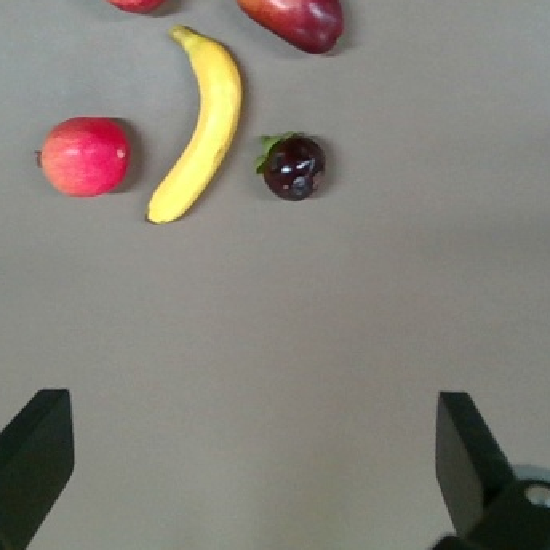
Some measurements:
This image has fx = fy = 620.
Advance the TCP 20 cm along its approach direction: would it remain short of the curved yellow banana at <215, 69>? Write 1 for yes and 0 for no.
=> 1
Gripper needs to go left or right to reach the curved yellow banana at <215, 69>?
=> Left
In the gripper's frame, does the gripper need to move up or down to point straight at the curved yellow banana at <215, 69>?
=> Up
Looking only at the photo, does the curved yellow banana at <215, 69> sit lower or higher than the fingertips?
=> Higher
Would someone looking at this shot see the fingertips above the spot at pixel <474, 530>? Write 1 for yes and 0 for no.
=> 1
